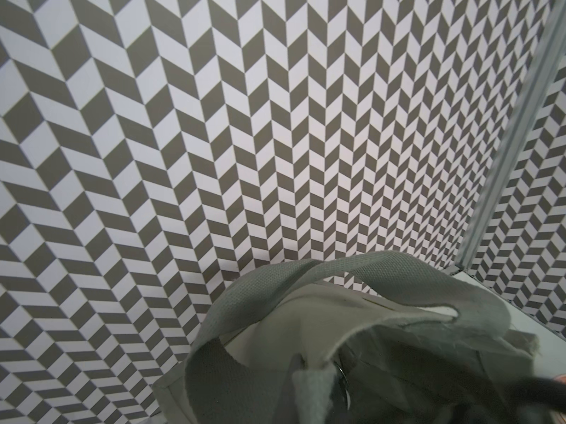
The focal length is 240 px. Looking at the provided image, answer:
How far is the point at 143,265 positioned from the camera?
1.006 feet

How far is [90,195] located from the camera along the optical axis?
0.836ft

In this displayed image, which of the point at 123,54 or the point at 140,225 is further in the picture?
the point at 140,225

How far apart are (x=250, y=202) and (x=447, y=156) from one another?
38.5 centimetres

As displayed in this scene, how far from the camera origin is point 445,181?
1.555 ft

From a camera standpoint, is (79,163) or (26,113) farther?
(79,163)

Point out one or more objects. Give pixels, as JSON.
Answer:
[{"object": "strap handle", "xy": [268, 286]}]

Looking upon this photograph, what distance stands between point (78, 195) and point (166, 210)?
8.0 centimetres

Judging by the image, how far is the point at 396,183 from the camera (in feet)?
1.393

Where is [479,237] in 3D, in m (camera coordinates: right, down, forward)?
(0.522, 0.063, 0.607)

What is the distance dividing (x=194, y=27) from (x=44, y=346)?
383mm

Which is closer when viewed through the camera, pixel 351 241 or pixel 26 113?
pixel 26 113

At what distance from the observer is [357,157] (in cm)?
36.8

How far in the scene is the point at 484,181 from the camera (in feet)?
1.724

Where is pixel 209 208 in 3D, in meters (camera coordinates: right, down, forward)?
(-0.094, -0.002, 0.312)

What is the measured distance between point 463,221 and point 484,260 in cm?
16.7

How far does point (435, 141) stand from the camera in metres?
0.417

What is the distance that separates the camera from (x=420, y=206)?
0.477 m
